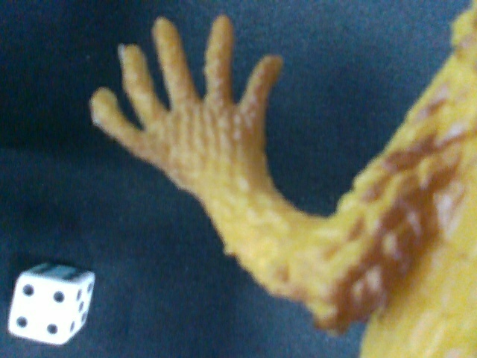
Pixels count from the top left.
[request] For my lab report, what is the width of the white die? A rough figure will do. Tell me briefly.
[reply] Roughly 2 cm.
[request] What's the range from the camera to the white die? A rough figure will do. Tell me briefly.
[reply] It's roughly 12 cm from the lens.
